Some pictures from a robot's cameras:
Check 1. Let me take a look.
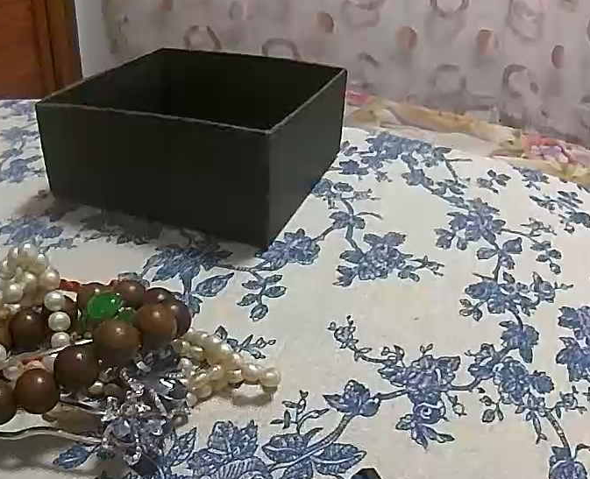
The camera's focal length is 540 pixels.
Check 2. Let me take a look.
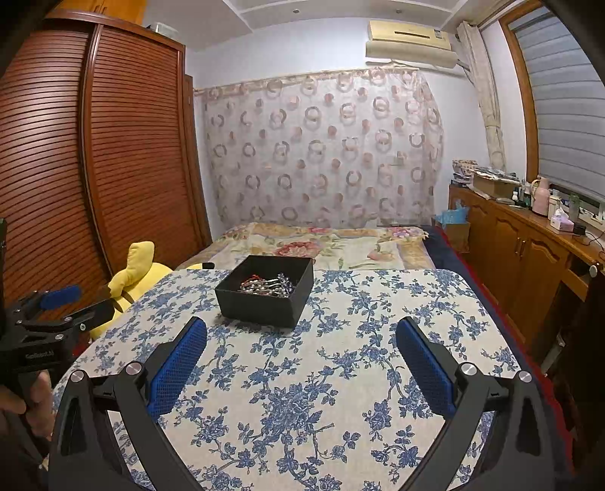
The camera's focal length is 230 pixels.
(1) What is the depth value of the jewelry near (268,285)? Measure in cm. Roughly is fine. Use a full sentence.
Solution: The photo places the jewelry near (268,285) at a depth of 39 centimeters.
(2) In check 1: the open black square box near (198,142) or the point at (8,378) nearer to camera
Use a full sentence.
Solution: Depth-wise, of the open black square box near (198,142) and the point at (8,378), the nearer is the point at (8,378).
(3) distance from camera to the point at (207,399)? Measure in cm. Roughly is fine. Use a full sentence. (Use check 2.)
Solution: The point at (207,399) sits 22 centimeters from the camera.
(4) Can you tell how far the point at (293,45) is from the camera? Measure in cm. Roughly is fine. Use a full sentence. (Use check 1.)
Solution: Along the camera's viewing axis, the point at (293,45) is 208 centimeters out.
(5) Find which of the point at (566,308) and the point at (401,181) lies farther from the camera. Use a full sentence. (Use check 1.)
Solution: In terms of distance to the camera, between the point at (566,308) and the point at (401,181) the larger belongs to the point at (401,181).
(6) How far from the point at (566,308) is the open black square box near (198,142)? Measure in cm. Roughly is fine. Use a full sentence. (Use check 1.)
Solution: The distance of the open black square box near (198,142) from the point at (566,308) is about 18 centimeters.
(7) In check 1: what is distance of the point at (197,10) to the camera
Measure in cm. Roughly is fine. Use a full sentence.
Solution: From where the picture was taken, the point at (197,10) is about 208 centimeters away.
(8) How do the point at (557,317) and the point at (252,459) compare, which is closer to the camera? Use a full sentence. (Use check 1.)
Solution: Of the point at (557,317) and the point at (252,459), the shallower in depth is the point at (252,459).
